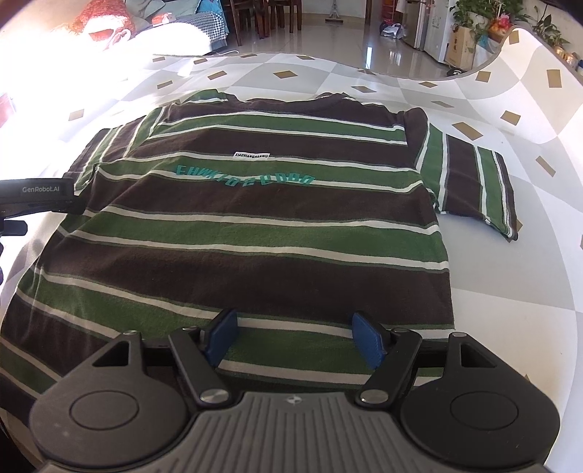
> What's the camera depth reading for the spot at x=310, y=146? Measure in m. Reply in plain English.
About 0.28 m.
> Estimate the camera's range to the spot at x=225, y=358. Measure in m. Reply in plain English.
Close to 0.14 m.
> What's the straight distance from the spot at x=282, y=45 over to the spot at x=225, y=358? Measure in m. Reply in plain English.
Looks like 2.47 m.
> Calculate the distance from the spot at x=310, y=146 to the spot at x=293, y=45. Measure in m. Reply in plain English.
I get 2.25 m.
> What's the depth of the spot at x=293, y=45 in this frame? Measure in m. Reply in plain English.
Maybe 1.81 m.
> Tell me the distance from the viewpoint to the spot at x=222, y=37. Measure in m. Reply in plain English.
The spot at x=222, y=37 sits about 1.53 m away.
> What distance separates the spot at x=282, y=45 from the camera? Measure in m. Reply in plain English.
1.81 m or so.
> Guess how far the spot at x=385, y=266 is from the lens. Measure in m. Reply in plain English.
About 0.18 m.
